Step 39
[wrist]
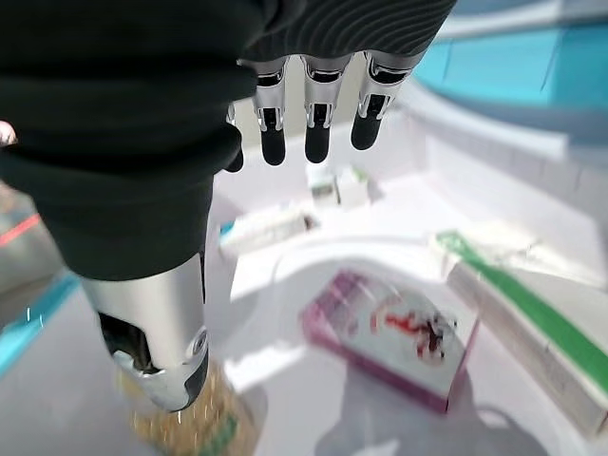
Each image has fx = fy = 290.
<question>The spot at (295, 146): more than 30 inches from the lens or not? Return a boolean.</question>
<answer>False</answer>
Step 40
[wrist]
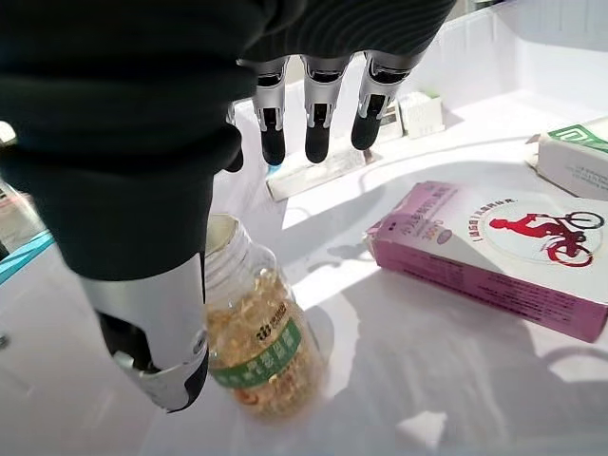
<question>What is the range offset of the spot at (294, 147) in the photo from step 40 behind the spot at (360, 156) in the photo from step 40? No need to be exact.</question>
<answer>About 4 inches.</answer>
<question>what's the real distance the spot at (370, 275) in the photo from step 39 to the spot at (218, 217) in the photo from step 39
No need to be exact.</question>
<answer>About 11 inches.</answer>
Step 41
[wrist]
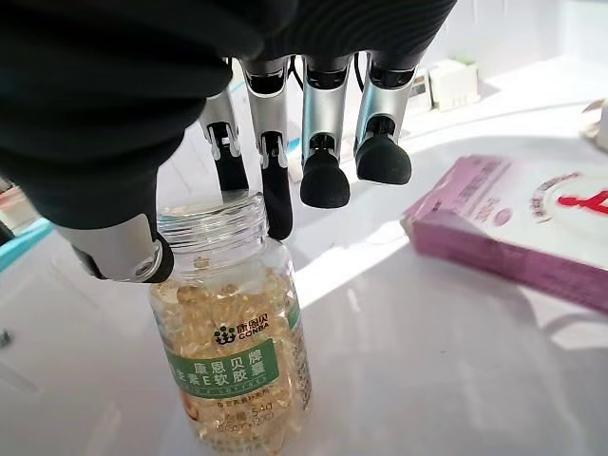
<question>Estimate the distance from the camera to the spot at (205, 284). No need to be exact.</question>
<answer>About 3 inches.</answer>
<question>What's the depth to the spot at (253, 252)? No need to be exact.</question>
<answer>About 4 inches.</answer>
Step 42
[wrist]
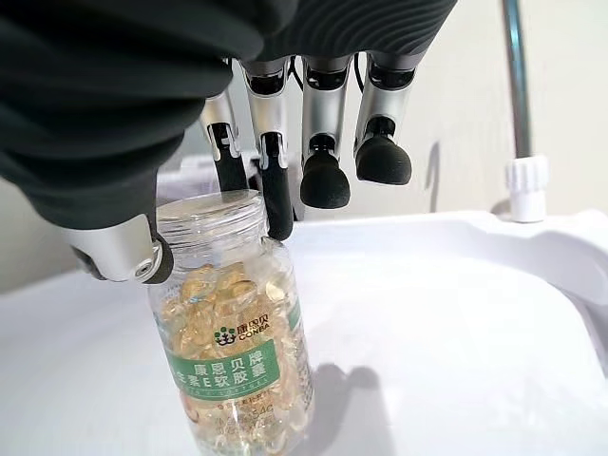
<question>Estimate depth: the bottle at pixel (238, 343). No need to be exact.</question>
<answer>About 3 inches.</answer>
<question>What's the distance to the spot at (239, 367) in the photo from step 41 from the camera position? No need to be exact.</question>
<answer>About 3 inches.</answer>
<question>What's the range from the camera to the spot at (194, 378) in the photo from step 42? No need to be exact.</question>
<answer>About 3 inches.</answer>
